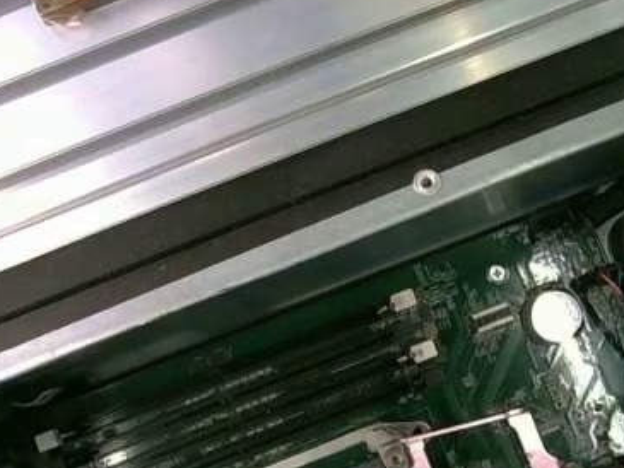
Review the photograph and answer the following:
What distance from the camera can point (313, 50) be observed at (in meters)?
0.311

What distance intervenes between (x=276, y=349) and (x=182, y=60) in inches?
5.45

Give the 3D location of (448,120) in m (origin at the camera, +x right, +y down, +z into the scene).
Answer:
(0.025, -0.020, 0.123)

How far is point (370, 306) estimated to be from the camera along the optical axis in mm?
264

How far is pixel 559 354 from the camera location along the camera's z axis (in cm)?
25.8

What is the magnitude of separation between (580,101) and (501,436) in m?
0.168

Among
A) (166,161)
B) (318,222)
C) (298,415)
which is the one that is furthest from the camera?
(166,161)

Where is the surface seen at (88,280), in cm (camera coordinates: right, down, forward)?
(-4.0, 0.9, 12.2)

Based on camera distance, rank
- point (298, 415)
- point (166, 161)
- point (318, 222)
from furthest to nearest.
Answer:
1. point (166, 161)
2. point (298, 415)
3. point (318, 222)

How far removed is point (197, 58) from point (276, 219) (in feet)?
0.686

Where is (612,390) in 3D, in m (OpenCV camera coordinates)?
(0.118, 0.061, 0.255)

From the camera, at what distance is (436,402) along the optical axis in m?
0.258

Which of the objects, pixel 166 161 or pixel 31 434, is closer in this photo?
pixel 31 434

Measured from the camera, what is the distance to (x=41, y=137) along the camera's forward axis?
0.311 m

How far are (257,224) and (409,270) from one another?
15.4cm

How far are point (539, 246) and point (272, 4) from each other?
0.524 ft

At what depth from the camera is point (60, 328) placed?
0.121 meters

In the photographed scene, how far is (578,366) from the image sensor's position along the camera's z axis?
25.7 centimetres

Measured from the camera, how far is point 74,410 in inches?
10.48

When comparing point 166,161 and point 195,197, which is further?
point 166,161

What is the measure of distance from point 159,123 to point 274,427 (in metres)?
0.143

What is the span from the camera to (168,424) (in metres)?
0.262

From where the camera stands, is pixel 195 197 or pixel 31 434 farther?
pixel 31 434
